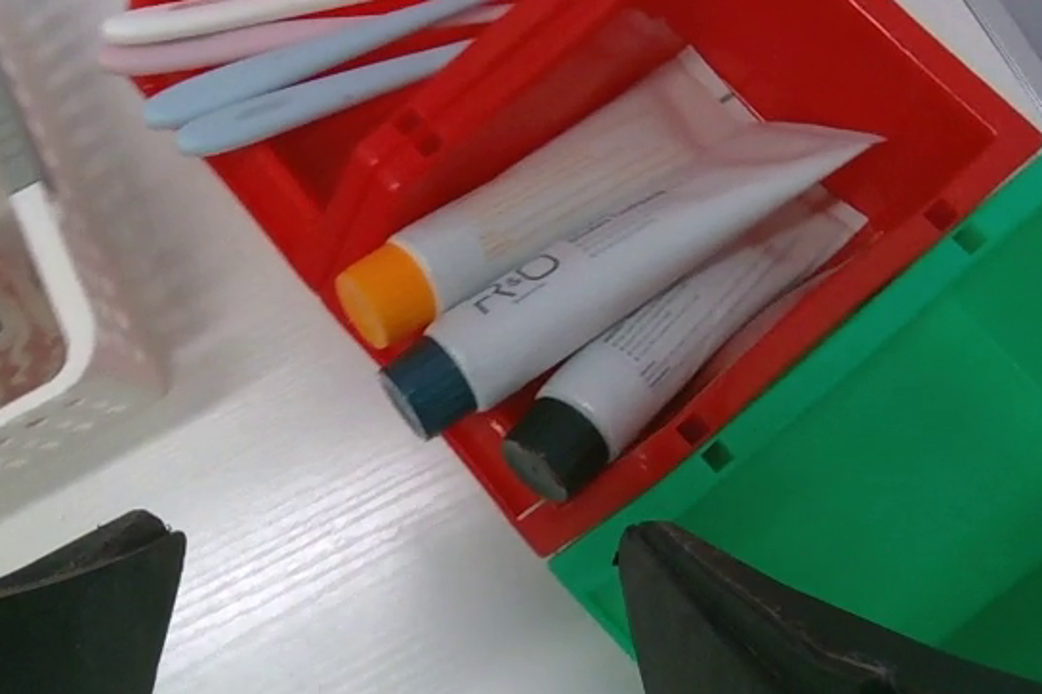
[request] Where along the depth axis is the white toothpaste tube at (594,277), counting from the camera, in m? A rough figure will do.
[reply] The depth is 0.24 m.
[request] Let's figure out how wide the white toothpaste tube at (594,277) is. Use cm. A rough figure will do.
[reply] Best guess: 3 cm.
